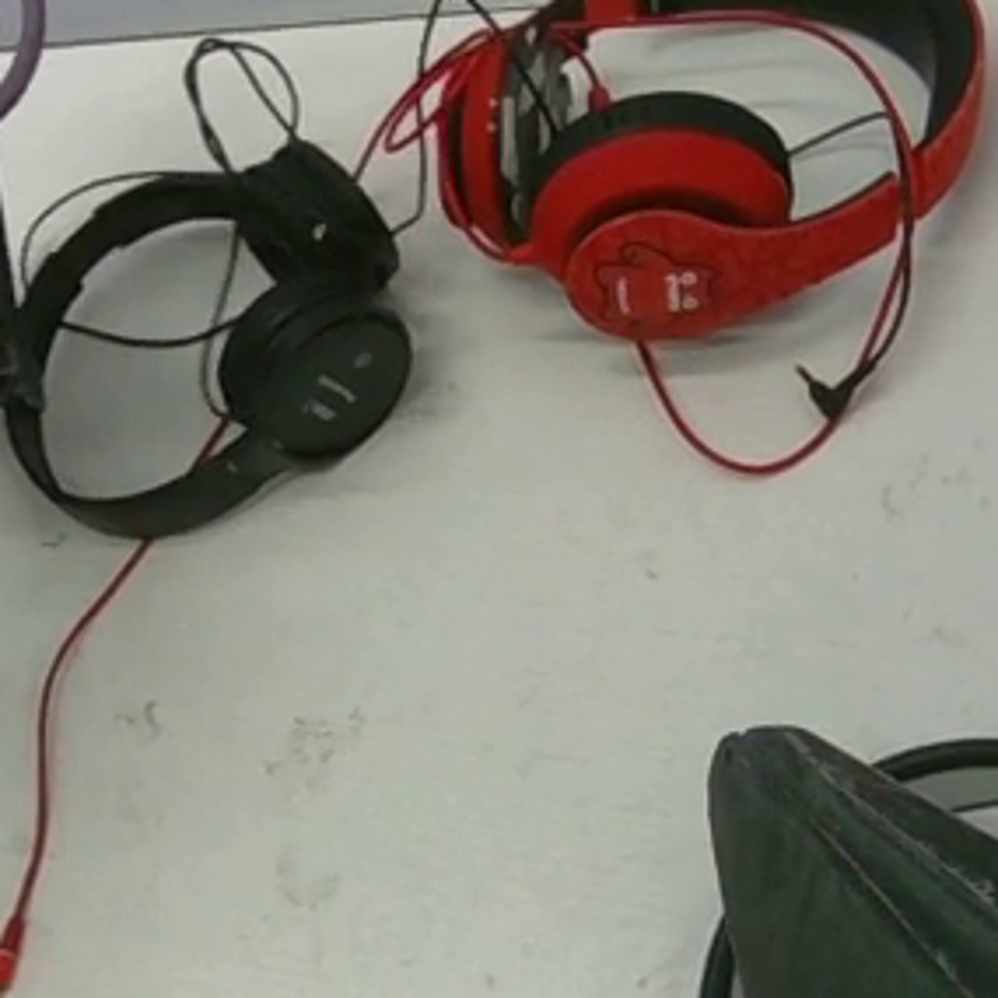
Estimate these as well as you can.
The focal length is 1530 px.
After spinning the image half a turn, is the black headphones located at (316,351) on the left-hand side? Return JSON.
Answer: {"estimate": "no"}
Project the centers of the black headphones located at (316,351) and the red headphones located at (628,194) onto the image's horizontal axis. Which end of the resulting interval, right or left, comes from the red headphones located at (628,194)? Return JSON.
Answer: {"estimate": "right"}
Turn the image a quarter turn counterclockwise. Which of the red headphones located at (628,194) or the black headphones located at (316,351) would then be further left? Return JSON.
Answer: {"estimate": "the red headphones"}
